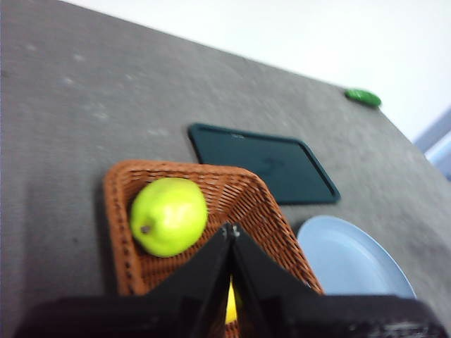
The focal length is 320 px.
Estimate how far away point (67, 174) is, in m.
0.350
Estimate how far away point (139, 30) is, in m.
0.660
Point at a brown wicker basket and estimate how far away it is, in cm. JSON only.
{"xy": [237, 195], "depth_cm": 40.4}
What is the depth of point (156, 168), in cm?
32.8
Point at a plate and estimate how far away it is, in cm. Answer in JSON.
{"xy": [349, 263], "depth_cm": 47.1}
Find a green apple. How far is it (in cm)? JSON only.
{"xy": [170, 211], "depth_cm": 27.9}
